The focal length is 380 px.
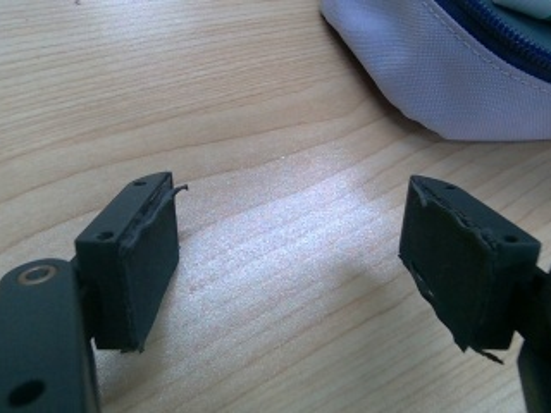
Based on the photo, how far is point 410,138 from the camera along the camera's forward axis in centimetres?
14.4

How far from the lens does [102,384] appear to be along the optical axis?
8.6 cm

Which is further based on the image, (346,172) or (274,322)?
(346,172)

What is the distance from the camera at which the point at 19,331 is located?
0.173 ft

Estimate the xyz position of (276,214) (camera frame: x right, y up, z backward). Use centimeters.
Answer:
(0.0, -0.2, -11.7)

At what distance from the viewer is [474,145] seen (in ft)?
0.489

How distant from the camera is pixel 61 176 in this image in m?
0.108

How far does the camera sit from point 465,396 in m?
0.102

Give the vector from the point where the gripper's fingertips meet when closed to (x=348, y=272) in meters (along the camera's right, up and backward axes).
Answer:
(0.020, -0.024, -0.004)

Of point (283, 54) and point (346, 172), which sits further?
point (283, 54)

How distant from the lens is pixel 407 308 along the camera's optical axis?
11.0 centimetres

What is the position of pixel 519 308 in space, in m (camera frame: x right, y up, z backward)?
(0.046, -0.019, -0.071)

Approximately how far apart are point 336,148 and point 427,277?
0.060 meters

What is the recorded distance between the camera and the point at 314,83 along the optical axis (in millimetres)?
148

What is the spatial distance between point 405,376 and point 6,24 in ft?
0.576

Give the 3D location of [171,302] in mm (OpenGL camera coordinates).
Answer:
(-28, -25, -98)

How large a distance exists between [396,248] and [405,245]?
0.018 m

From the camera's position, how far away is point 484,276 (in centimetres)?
7.1

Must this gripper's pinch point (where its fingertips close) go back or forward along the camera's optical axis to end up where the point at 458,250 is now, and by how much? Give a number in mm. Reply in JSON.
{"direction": "back", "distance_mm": 29}

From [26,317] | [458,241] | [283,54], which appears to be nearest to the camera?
[26,317]

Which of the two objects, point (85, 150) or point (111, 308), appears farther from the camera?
point (85, 150)

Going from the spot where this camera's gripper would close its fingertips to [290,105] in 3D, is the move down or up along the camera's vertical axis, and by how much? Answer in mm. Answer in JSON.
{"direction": "up", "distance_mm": 33}

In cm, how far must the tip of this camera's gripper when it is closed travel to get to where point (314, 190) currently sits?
1.9

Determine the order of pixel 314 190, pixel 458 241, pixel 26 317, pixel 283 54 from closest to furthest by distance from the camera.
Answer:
pixel 26 317 < pixel 458 241 < pixel 314 190 < pixel 283 54

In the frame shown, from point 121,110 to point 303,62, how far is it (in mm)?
74

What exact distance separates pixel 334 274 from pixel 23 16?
0.145 meters

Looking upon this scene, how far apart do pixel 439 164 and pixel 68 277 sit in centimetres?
12.7
